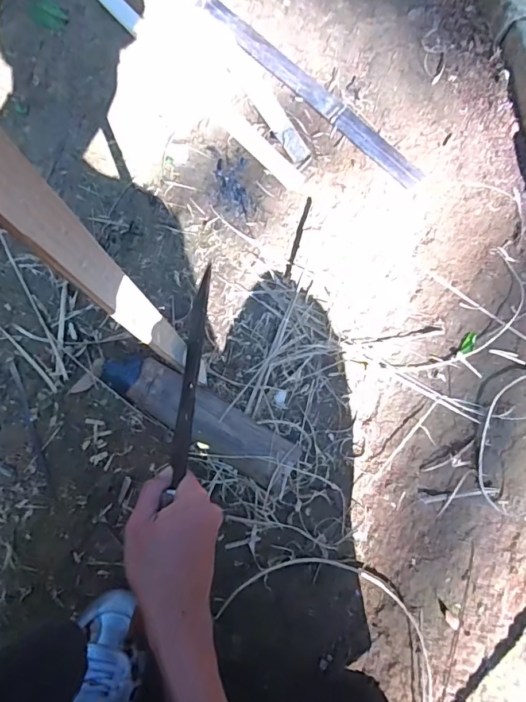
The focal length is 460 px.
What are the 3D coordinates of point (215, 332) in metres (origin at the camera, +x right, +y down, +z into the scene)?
(-0.065, -0.025, 0.625)

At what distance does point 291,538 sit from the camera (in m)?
0.568

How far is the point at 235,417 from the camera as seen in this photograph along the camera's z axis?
0.569 meters

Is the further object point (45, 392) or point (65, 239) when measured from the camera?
point (45, 392)

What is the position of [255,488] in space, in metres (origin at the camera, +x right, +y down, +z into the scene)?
(-0.009, 0.174, 0.582)

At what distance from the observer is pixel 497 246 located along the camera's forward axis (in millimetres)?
665

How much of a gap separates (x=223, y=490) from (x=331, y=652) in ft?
0.750

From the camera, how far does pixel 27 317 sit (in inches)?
24.64

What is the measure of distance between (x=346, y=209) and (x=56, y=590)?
2.075 feet

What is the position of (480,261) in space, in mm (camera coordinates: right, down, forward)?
(313, -129, 661)

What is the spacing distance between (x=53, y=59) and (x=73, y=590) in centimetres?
75.5

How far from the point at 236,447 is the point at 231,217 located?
1.078 ft

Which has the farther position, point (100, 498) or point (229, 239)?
point (229, 239)

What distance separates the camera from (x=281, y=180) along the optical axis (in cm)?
67.8

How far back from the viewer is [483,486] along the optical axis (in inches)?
23.12

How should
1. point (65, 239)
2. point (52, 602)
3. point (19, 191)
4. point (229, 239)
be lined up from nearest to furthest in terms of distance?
point (19, 191)
point (65, 239)
point (52, 602)
point (229, 239)

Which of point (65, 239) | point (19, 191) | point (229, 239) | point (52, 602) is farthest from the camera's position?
point (229, 239)

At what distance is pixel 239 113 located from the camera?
70.2cm

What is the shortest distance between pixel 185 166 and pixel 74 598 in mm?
592

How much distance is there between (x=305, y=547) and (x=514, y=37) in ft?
2.535

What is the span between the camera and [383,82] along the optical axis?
2.367 ft

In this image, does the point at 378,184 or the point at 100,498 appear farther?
the point at 378,184

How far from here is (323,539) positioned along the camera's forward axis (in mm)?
567
